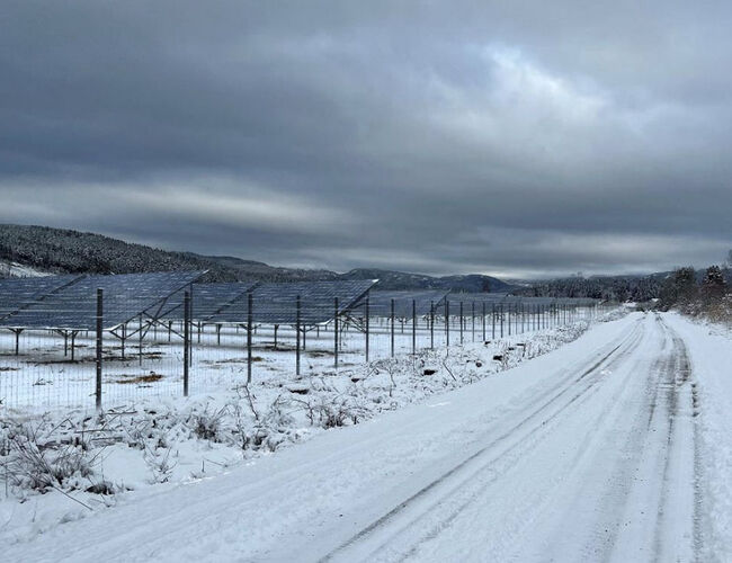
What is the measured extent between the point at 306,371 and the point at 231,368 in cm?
276

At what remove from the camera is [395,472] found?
271 inches

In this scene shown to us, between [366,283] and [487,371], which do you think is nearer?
[487,371]

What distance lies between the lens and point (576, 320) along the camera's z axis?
3009 inches

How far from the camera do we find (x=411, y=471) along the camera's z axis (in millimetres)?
6938

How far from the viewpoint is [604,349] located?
26.6 meters

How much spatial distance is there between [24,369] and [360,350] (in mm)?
14660

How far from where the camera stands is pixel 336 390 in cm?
1290

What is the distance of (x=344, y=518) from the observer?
5.33 m

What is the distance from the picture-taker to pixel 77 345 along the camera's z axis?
93.8 ft

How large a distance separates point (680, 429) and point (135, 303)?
18.7 meters

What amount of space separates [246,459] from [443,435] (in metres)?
3.14

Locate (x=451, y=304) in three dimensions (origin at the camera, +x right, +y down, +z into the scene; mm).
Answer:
(8987, 2440, 58719)

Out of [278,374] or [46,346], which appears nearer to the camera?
[278,374]

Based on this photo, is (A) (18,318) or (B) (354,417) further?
(A) (18,318)

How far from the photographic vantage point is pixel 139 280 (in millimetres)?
25891

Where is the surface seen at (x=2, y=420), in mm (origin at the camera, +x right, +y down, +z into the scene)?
(-5629, 2155, 8609)

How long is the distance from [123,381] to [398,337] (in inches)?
1059

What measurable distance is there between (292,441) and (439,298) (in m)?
35.8

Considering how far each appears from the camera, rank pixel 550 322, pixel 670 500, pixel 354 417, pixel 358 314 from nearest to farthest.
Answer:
pixel 670 500 < pixel 354 417 < pixel 358 314 < pixel 550 322

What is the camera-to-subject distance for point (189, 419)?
908 centimetres

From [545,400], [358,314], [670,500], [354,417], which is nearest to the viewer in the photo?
[670,500]

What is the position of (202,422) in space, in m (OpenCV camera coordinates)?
(-2.59, 2.24, 8.79)
